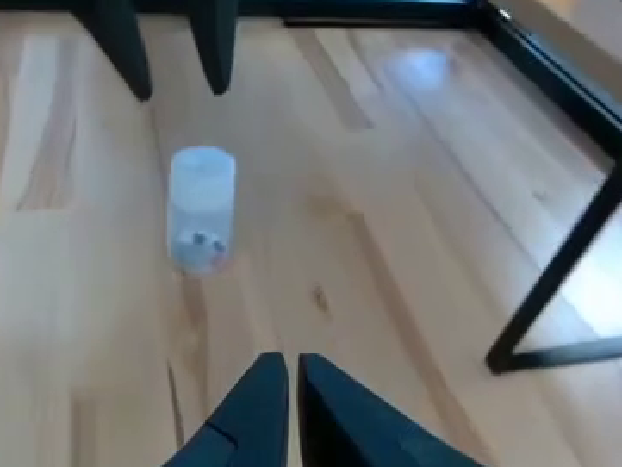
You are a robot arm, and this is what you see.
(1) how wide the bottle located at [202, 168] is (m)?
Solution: Approx. 0.034 meters
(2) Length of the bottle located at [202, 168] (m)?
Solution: Approx. 0.068 meters
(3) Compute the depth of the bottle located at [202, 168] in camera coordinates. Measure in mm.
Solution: Approx. 279 millimeters
